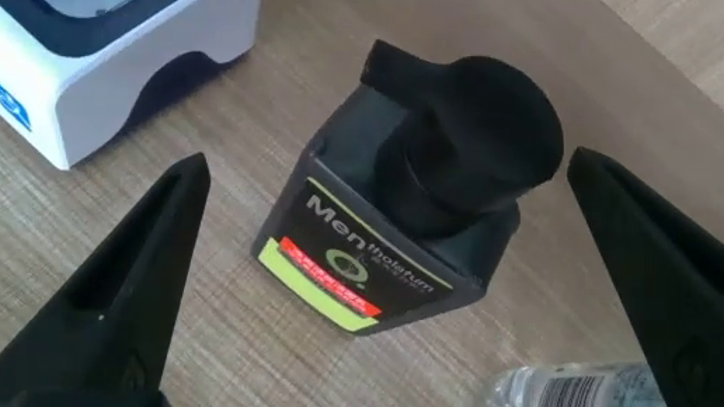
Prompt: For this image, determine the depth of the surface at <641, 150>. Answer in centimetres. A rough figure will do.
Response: 35 cm

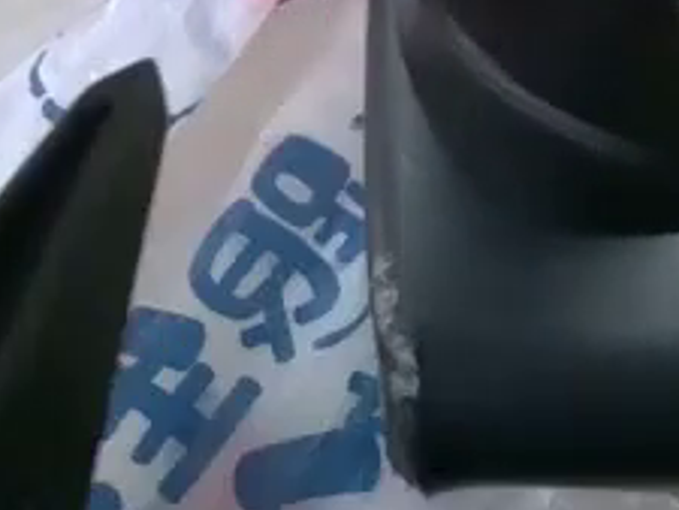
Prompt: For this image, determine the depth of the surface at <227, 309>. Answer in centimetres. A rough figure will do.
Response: 15 cm

